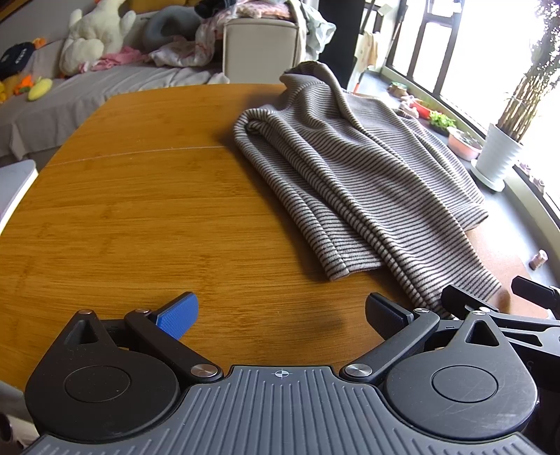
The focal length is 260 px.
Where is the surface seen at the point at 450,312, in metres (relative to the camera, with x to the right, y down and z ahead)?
(0.116, 0.055, 0.146)

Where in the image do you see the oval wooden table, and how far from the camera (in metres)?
(139, 217), 0.198 metres

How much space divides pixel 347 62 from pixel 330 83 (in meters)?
1.145

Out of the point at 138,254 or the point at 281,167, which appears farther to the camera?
the point at 281,167

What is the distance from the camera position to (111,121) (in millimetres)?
327

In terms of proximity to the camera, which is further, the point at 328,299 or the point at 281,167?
the point at 281,167

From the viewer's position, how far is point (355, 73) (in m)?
1.479

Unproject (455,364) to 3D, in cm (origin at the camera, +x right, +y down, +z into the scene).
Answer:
(4.9, 3.7, 5.4)

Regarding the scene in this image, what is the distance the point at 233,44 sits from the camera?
67.6 centimetres

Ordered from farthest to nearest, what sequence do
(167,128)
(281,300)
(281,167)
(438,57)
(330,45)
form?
(438,57) → (330,45) → (167,128) → (281,167) → (281,300)

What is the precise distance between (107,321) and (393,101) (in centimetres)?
302.0

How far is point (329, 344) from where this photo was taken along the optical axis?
0.146 meters

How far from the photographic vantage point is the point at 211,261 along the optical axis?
178 millimetres

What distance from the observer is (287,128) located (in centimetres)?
26.0

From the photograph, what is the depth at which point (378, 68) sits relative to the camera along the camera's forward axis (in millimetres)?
3234

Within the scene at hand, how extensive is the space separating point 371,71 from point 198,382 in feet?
14.112

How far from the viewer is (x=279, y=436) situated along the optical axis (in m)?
0.039

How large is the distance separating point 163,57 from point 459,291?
3.685ft
